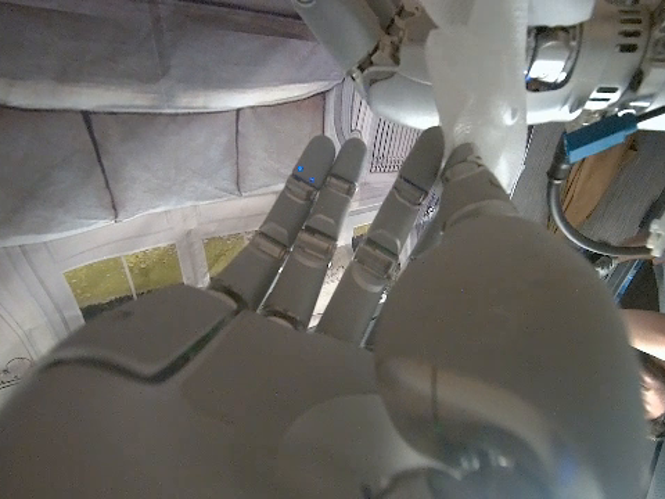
range the bandage at 477,83 to the spot at pixel 423,167: 0.031 m.
front-most of the spot at pixel 661,456, the bandage at 477,83: The bandage at 477,83.
camera-to-spot at pixel 86,89 distance: 0.398 m.
